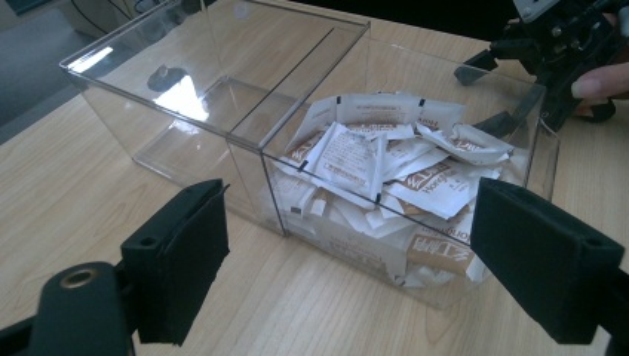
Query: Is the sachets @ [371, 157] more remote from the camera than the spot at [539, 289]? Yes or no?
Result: yes
